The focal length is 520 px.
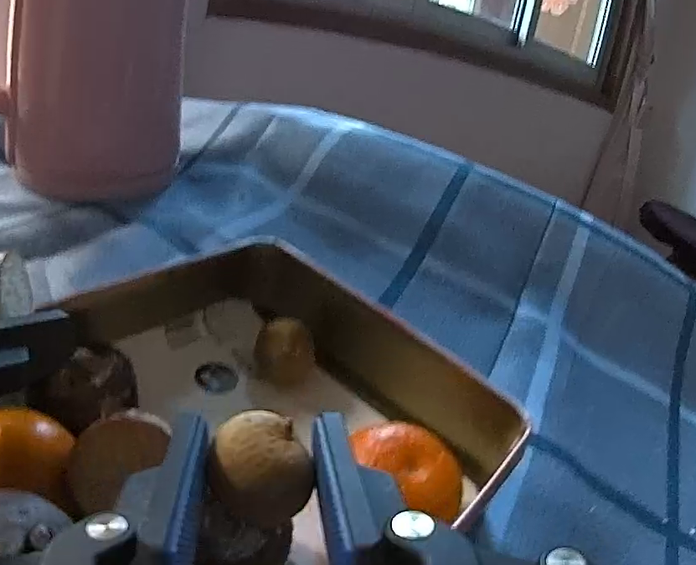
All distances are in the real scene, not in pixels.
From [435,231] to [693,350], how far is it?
8.39 inches

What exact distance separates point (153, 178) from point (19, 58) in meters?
0.137

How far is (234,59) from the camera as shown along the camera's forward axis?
3.507ft

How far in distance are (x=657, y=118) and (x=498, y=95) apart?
113.2 centimetres

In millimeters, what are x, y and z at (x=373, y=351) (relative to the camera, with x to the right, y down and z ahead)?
(11, 29, 219)

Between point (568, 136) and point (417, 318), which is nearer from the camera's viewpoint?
point (417, 318)

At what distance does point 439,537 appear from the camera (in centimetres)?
7.7

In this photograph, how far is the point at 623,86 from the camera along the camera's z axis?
1986 mm

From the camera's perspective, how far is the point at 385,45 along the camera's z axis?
4.161ft

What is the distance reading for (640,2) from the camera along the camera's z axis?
1747 mm

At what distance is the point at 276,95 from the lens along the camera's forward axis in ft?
3.867

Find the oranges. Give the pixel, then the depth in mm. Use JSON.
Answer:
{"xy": [24, 453], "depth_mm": 121}

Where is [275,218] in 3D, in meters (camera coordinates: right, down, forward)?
(-0.049, -0.044, 0.350)

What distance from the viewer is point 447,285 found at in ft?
1.071

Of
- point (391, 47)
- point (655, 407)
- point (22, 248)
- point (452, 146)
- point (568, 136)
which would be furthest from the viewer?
point (568, 136)

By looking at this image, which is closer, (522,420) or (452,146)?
(522,420)

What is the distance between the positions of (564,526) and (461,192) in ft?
0.817

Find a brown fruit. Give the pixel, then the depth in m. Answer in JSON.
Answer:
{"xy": [260, 461], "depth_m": 0.105}

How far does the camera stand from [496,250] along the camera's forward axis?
34.7 centimetres
